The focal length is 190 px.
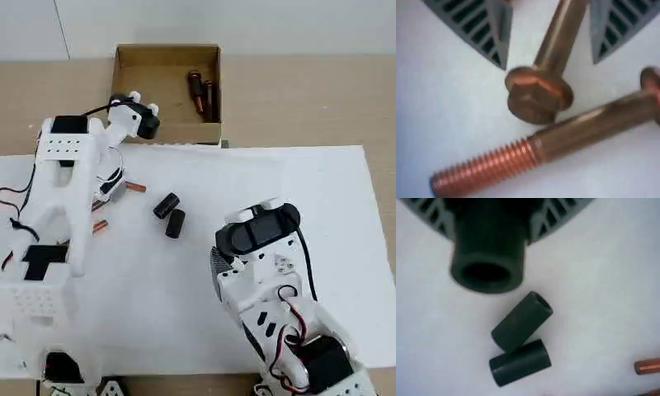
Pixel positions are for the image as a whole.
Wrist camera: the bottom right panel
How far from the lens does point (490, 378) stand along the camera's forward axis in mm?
211

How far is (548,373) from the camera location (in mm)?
205

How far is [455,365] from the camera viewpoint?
22.3 cm

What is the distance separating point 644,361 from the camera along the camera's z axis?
19.2 cm

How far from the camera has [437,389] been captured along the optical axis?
0.213 m

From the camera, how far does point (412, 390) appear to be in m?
0.217

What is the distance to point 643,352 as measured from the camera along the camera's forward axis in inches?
7.88

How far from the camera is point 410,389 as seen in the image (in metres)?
0.218
